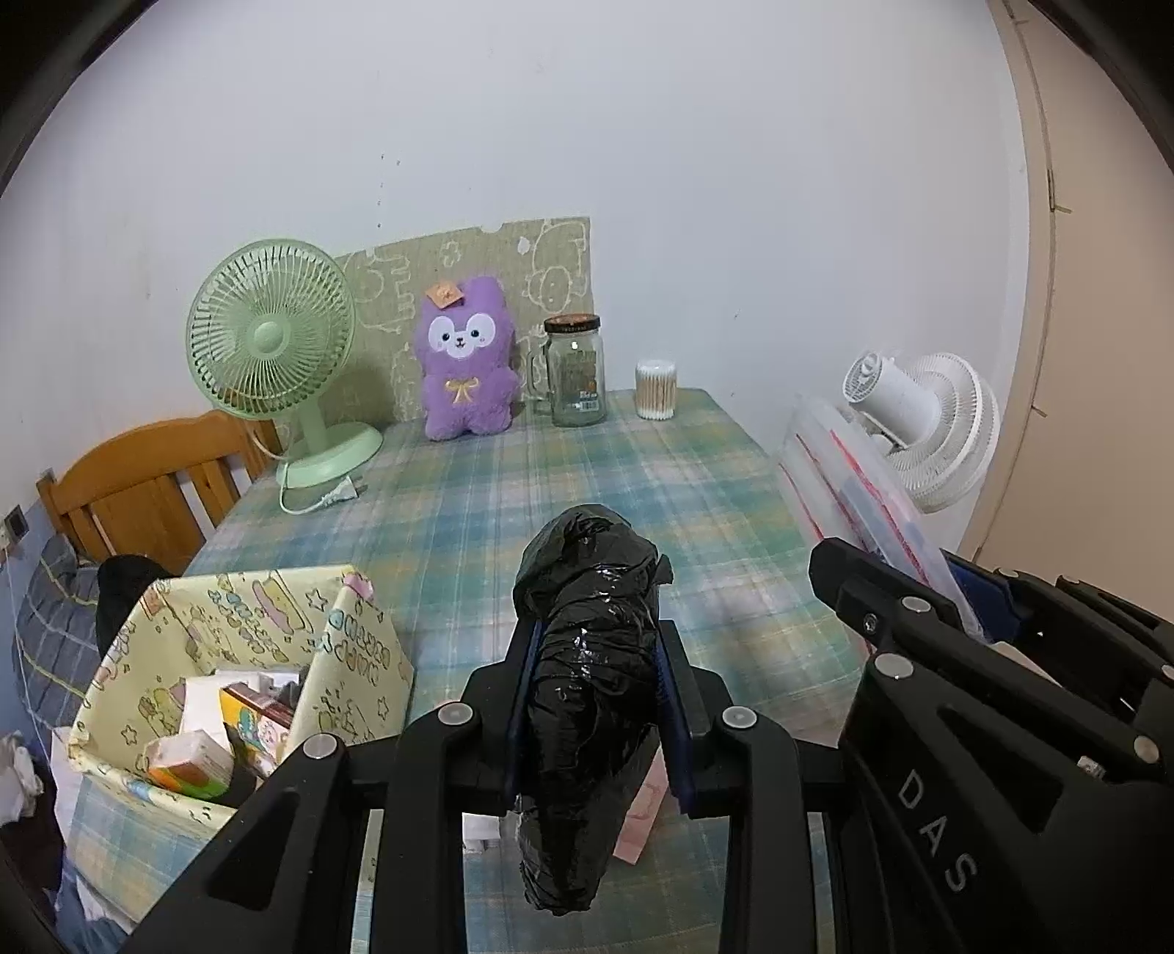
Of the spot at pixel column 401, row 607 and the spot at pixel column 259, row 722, the spot at pixel column 401, row 607 is lower.
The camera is 23.8 cm above the table.
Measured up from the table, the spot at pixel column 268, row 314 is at 23.3 cm.
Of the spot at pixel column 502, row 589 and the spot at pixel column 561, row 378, the spot at pixel column 502, row 589 is lower.
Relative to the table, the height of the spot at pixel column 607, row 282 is 17.5 cm.
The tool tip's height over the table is 13.5 cm.
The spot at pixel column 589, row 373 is 6.9 cm above the table.
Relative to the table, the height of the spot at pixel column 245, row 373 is 17.6 cm.
